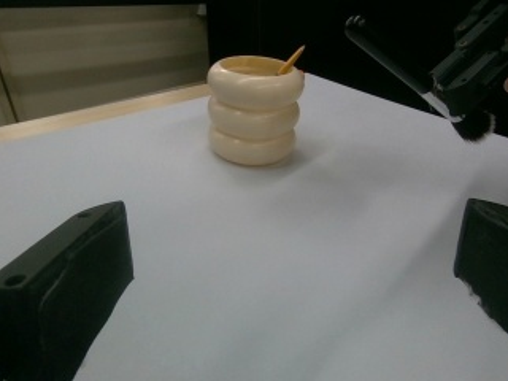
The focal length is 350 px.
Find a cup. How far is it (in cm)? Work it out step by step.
Position in the image: (253, 103)
Edge pixels: (208, 110), (299, 110)
Size in the image = 299 - 208 = 91 px
Physical size ~ 9.7 cm
Distance = focal length * physical size / size in the image = 350 * 9.7 / 91 = 37.3 cm
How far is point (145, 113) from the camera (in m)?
0.49
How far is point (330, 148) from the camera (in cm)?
43.8
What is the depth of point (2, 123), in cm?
133.2
